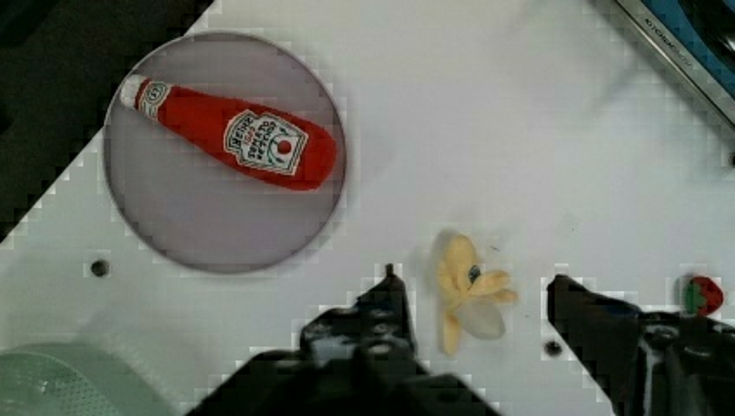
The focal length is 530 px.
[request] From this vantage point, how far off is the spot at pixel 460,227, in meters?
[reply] The camera is 0.594m from the spot at pixel 460,227.
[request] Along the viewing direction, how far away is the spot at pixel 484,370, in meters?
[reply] 0.589m, roughly.
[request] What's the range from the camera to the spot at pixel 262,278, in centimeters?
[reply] I'd estimate 59.1cm.
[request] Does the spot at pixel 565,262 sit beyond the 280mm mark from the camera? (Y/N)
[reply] Y
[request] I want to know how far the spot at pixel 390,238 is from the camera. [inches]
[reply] Roughly 23.4in from the viewpoint.
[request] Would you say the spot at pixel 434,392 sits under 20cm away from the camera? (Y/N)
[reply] Y
